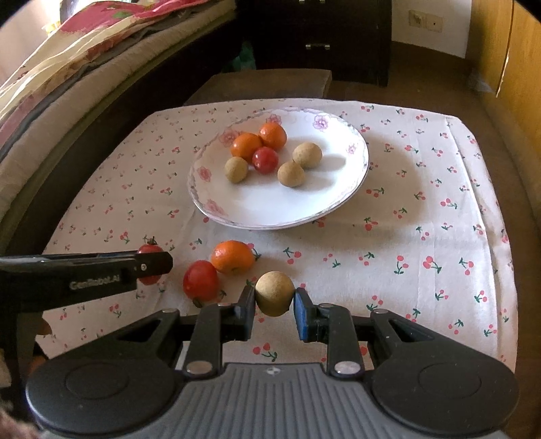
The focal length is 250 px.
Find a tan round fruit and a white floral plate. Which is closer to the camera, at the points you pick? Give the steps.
Tan round fruit: at (275, 288), depth ≈ 13.5 cm
White floral plate: at (258, 203), depth ≈ 25.1 cm
Comparison: 13.5 < 25.1
Closer to the camera: tan round fruit
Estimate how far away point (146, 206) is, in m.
0.285
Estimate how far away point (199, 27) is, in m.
0.539
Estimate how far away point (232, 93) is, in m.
0.428
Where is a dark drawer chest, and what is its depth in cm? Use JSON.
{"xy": [344, 37], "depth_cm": 69.1}
